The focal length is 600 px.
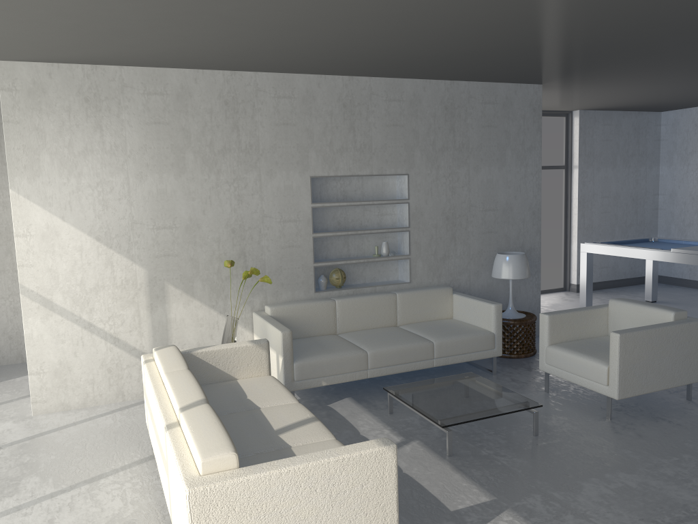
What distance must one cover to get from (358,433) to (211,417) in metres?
1.62

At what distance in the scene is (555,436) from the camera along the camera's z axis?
3756 millimetres

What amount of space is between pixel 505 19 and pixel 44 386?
3.98 metres

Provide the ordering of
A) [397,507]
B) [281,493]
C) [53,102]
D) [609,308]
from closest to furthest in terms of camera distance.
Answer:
[281,493], [397,507], [53,102], [609,308]

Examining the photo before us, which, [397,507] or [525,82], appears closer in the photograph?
[397,507]

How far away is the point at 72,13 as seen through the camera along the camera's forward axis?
10.1 feet

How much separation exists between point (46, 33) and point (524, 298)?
466 cm

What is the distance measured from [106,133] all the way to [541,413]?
3.66 metres

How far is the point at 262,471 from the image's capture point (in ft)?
7.01

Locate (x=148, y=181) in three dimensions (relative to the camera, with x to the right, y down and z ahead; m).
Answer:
(-1.51, -0.61, 4.54)

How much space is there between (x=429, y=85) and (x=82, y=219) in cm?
310

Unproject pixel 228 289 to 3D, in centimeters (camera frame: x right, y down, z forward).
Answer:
(-97, 22, 487)

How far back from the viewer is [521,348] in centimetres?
542

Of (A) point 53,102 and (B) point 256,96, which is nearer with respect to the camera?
(A) point 53,102

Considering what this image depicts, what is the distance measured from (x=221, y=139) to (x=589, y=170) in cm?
564

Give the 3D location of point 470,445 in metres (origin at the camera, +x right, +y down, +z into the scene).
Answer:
(0.74, 1.11, 3.67)

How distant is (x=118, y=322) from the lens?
4.56m

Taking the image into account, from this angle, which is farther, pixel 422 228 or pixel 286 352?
pixel 422 228

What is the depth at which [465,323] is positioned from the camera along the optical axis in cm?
520

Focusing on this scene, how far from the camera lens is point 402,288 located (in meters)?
5.50

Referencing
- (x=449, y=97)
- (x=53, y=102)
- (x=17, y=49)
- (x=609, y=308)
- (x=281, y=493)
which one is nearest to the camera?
(x=281, y=493)

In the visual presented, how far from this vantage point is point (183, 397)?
2751mm

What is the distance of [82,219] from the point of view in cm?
439
